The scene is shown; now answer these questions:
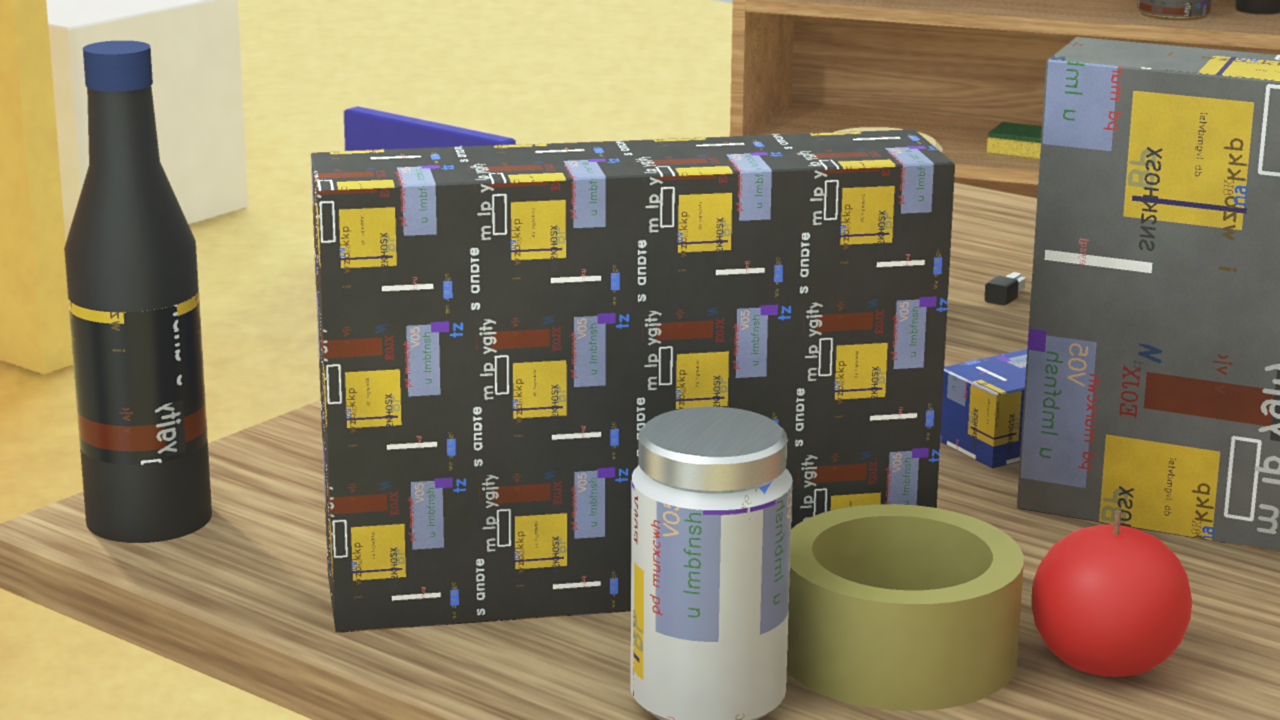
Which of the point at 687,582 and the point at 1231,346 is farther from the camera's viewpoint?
the point at 1231,346

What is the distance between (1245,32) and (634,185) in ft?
6.105

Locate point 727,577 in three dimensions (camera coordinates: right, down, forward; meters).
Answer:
(0.034, 0.084, 0.911)

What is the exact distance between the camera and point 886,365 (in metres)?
1.023

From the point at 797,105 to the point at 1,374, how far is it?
143.8 cm

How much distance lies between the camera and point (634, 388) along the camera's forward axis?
1006 mm

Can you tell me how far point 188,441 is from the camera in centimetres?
110.4

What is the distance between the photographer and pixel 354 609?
3.336 feet

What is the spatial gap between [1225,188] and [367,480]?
1.337ft

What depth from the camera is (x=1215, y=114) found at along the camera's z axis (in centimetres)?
105.4

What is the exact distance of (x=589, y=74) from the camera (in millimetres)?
5815

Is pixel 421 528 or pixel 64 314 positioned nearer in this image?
pixel 421 528

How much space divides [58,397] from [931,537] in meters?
2.834

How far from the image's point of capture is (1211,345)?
108.8cm

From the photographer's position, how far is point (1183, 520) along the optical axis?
3.674 ft

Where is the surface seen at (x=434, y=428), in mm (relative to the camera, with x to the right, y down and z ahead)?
(-87, 29, 995)

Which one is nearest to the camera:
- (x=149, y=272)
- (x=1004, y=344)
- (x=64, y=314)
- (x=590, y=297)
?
(x=590, y=297)
